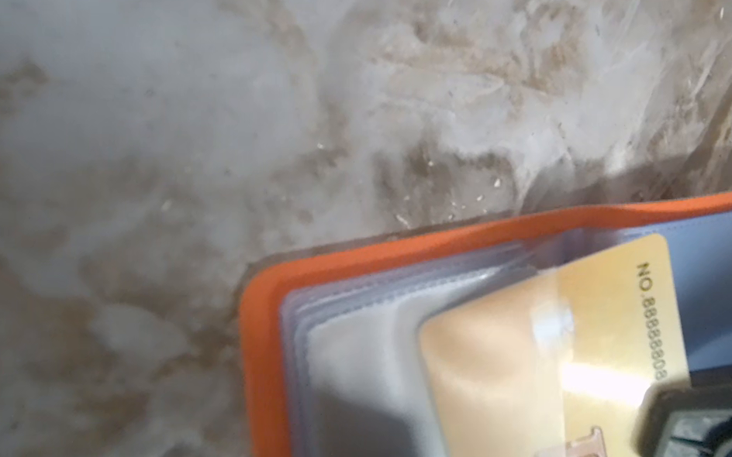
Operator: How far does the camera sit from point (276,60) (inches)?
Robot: Somewhere near 3.4 inches.
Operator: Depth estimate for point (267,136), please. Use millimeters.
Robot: Approximately 86 millimeters.
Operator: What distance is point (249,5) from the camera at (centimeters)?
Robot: 8.2 centimeters or so.
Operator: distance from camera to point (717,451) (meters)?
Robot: Looks like 0.101 meters.
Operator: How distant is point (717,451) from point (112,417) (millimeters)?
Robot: Straight line: 113 millimeters.
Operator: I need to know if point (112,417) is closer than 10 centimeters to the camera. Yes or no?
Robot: yes
